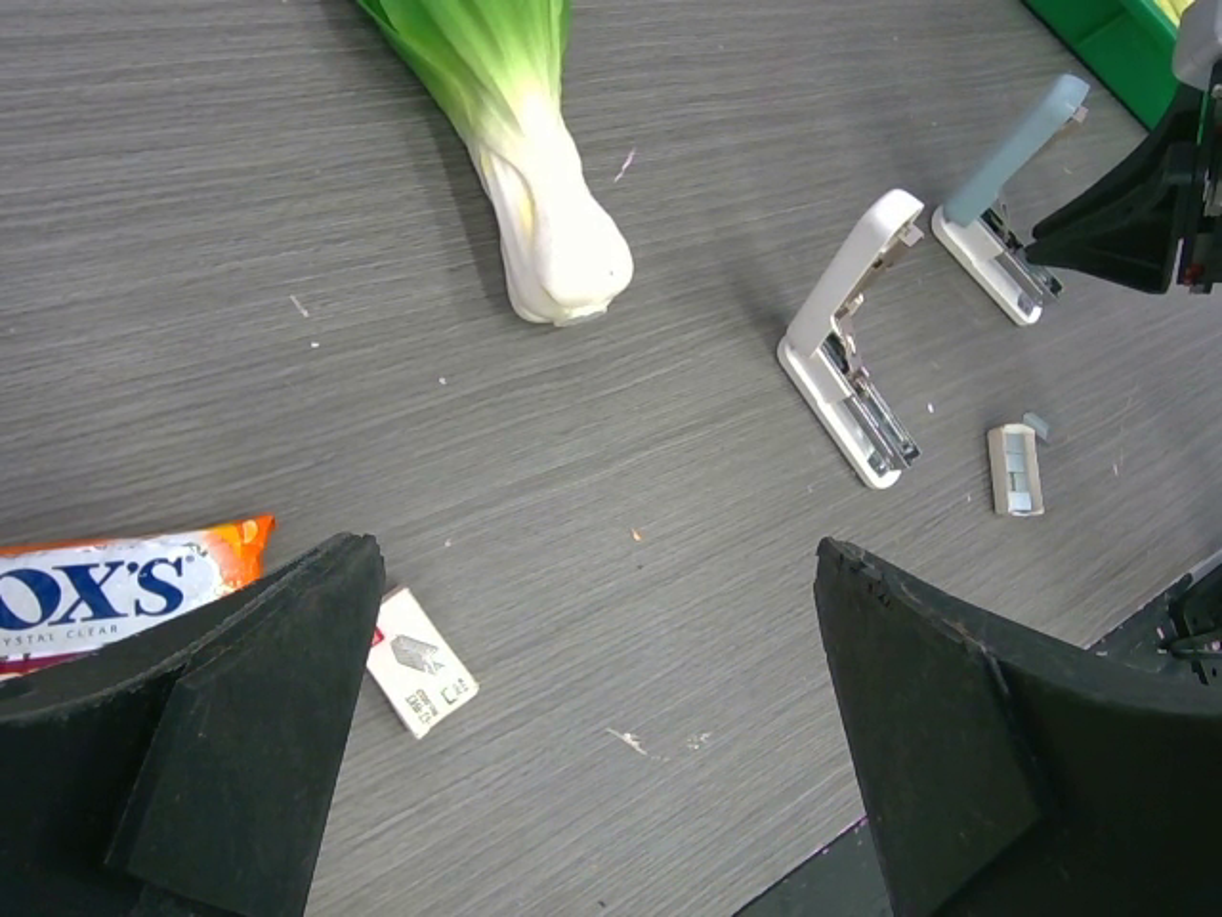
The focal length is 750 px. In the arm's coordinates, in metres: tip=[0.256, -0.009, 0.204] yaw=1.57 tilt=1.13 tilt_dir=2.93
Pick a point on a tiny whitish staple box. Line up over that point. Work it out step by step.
Tiny whitish staple box: pixel (413, 667)
Spot straight below the gripper: (421, 590)
Offset right in the image ~ -0.005 m
Offset up in the image ~ -0.031 m
Image right, in the arm's axes = (cos(yaw), sin(yaw)) = (cos(1.57), sin(1.57)) = (0.001, 1.000)
Image up, in the arm's axes = (-sin(yaw), cos(yaw)) = (-1.000, 0.001)
Move = offset right * image right + offset up * image up = -0.005 * (0.001, 1.000) + (-0.031) * (-1.000, 0.001) = (0.031, -0.005) m
Goal = tip + move = (0.256, -0.009) + (0.031, -0.005) = (0.287, -0.014) m
Length of the move = sqrt(0.031**2 + (-0.005)**2) = 0.031 m
Lined up before the move (within 0.02 m)? 0.031 >= 0.02, so no
